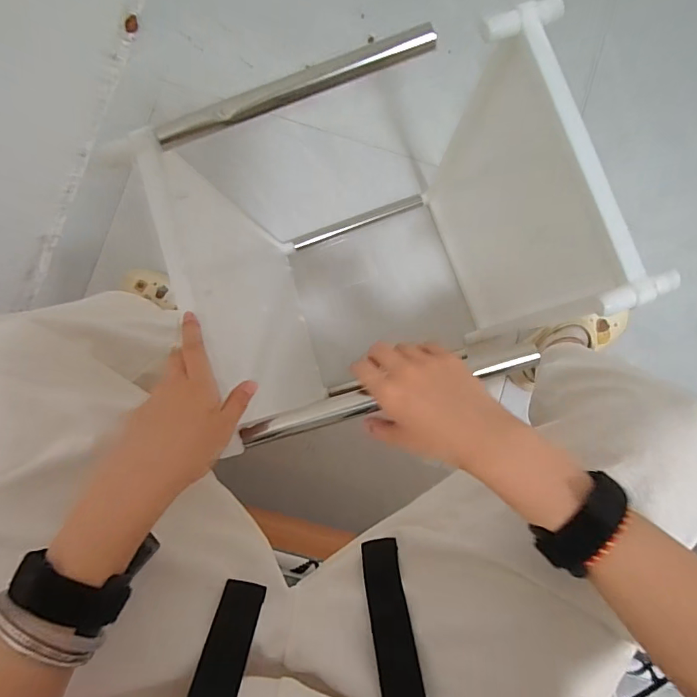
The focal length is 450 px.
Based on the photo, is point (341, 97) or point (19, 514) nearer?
point (19, 514)

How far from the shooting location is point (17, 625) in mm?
233

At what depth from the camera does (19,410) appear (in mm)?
347

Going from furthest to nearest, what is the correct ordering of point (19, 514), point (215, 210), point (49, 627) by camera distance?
point (215, 210)
point (19, 514)
point (49, 627)

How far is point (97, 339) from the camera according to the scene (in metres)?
0.456

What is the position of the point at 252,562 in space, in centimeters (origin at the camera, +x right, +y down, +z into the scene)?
(-8.0, 17.8, 37.9)

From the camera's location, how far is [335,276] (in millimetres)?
827

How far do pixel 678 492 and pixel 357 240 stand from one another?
2.036 feet

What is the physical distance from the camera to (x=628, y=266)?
1.270 ft

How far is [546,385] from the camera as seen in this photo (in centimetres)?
56.8

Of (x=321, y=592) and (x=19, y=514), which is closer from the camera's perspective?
(x=19, y=514)

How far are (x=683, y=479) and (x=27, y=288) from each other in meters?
0.975

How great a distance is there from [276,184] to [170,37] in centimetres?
36.0

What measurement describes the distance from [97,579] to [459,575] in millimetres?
260

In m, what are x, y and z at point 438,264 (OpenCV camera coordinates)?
(0.168, -0.159, 0.822)

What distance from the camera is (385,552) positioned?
39.7 centimetres

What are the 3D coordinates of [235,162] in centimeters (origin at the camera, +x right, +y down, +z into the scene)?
(-20.2, -33.6, 79.2)

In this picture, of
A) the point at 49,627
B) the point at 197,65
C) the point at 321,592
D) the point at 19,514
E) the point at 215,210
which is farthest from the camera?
the point at 197,65

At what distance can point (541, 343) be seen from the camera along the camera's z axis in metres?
0.783

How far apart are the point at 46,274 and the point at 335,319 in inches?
21.07

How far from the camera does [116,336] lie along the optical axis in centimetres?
47.3

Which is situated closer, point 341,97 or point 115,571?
point 115,571

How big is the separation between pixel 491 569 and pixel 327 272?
0.586 meters
